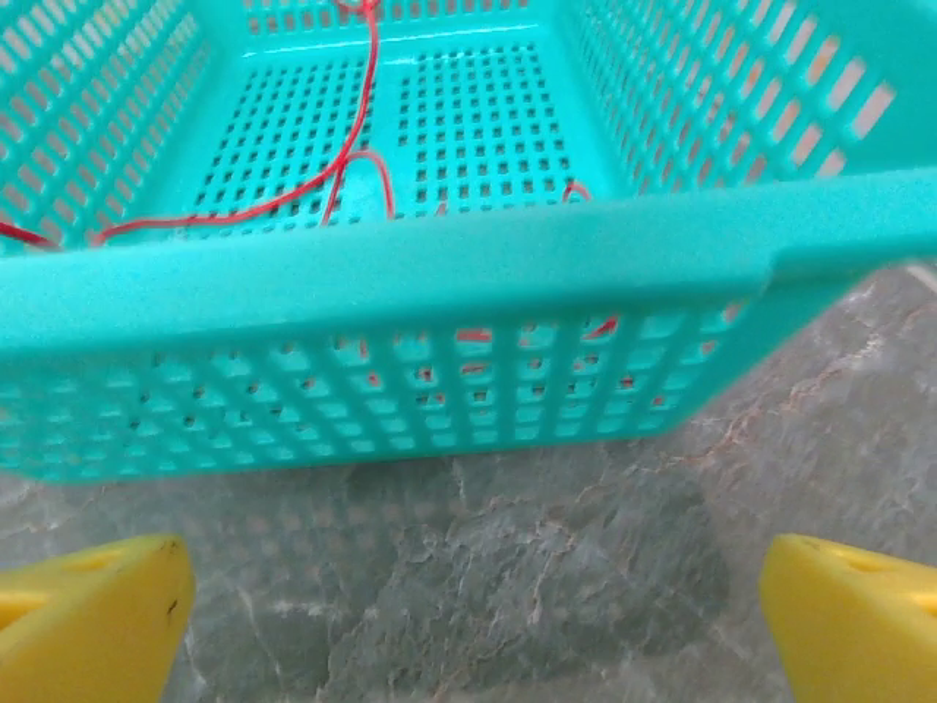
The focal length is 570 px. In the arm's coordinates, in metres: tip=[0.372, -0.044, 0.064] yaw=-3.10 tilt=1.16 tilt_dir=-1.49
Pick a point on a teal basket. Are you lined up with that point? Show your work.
Teal basket: pixel (439, 271)
Going straight down, the gripper lands at: (497, 642)
Offset right in the picture ≈ 0.000 m
Offset up in the picture ≈ 0.012 m
Picture right, in the arm's axes = (cos(yaw), sin(yaw)) = (cos(-3.10), sin(-3.10)) = (-0.999, -0.042)
Picture up, in the arm's axes = (-sin(yaw), cos(yaw)) = (0.042, -0.999)
Move = offset right × picture right + offset up × picture up = 0.000 × (-0.999, -0.042) + 0.012 × (0.042, -0.999) = (0.001, -0.012) m
Goal = tip + move = (0.372, -0.044) + (0.001, -0.012) = (0.373, -0.056) m
Distance to move = √(0.001² + (-0.012)²) = 0.012 m
Lined up (within 0.02 m)? 0.012 < 0.02, so yes
